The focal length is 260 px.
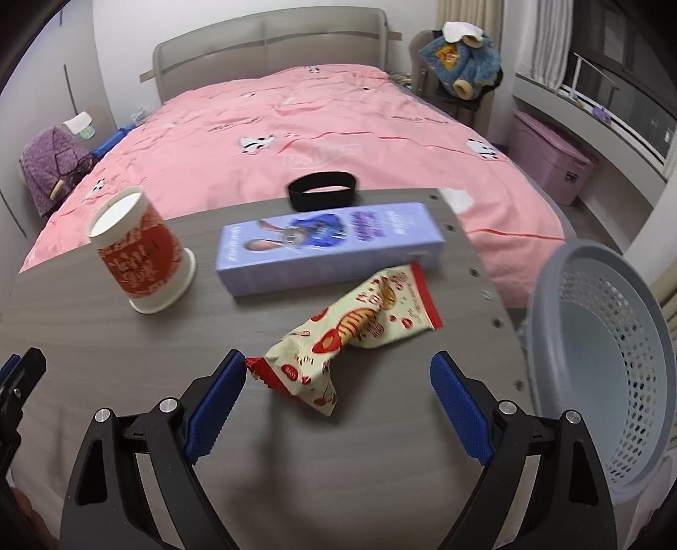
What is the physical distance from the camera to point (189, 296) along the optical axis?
0.178 meters

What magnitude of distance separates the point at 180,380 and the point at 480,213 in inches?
17.36

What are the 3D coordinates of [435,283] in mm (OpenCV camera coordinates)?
(71, 0, 181)

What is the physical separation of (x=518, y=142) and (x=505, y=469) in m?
2.190

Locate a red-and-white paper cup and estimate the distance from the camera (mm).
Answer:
(142, 252), 137 mm

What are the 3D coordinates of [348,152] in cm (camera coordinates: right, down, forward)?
(1.5, -22.1, 40.0)

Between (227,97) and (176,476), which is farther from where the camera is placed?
(227,97)

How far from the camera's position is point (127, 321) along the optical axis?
163mm

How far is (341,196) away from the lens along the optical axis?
0.223 m

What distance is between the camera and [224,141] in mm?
511

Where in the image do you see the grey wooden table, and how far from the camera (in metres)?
[381, 466], 0.112 metres

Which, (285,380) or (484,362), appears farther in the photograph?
(484,362)

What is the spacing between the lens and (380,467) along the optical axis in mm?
112

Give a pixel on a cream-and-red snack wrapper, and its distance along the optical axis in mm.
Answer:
(351,334), 131 mm

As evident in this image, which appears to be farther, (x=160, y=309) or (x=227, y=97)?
(x=227, y=97)

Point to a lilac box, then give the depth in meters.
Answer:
(330,246), 0.161 meters

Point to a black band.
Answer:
(322, 191)

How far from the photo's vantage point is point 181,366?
145 millimetres

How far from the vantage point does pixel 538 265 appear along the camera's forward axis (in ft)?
1.191

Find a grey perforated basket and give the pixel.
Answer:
(605, 364)

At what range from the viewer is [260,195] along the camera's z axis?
374 millimetres

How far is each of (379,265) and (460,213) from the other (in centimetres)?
27.7
